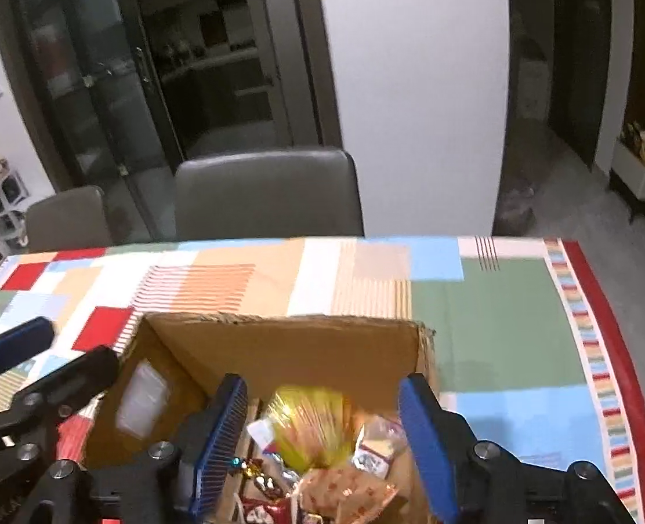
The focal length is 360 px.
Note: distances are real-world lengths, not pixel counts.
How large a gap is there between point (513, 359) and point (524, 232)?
1495 millimetres

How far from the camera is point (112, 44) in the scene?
44.09 inches

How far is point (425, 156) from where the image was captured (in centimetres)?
122.6

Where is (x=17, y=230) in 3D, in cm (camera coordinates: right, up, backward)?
(-173.8, 21.2, -148.7)

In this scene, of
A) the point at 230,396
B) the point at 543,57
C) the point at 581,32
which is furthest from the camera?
the point at 543,57

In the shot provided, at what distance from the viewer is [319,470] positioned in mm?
259

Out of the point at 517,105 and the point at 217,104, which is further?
the point at 217,104

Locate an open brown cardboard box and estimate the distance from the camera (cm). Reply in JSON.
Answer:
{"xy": [295, 344], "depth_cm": 26.4}

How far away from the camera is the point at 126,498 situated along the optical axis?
0.058m

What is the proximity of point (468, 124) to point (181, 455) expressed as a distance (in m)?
1.282

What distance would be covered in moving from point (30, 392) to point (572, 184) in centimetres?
256.4

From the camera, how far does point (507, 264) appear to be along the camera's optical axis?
46.7cm

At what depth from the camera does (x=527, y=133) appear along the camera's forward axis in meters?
2.525

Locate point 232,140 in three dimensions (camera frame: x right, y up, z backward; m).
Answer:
(-0.808, 1.102, -3.030)

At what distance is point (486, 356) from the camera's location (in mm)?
363

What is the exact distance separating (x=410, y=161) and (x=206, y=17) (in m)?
3.042

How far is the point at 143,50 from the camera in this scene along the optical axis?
44.25 inches

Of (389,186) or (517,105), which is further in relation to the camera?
(517,105)

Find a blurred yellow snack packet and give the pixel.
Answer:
(312, 430)
